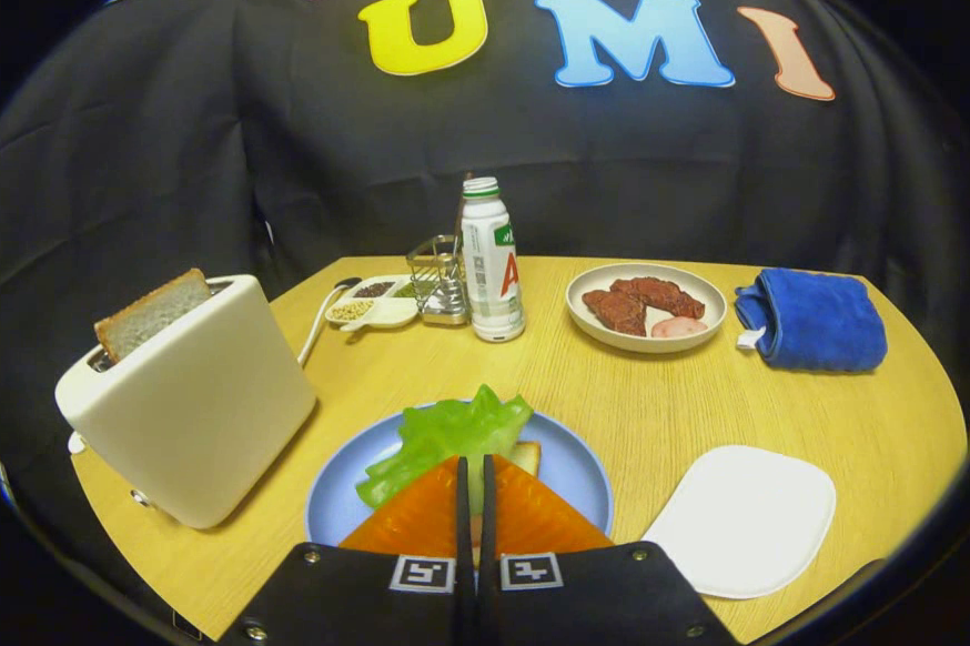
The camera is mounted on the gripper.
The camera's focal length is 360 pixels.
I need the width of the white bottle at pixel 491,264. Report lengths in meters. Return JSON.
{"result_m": 0.060}
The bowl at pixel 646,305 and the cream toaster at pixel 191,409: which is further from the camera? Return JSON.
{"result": "bowl"}
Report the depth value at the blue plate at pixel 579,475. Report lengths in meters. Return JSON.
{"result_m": 0.224}
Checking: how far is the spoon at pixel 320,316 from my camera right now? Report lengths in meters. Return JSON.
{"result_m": 0.509}
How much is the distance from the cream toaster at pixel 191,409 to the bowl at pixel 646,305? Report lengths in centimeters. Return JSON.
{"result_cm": 50.9}
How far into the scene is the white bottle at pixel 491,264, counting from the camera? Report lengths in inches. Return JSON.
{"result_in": 15.2}
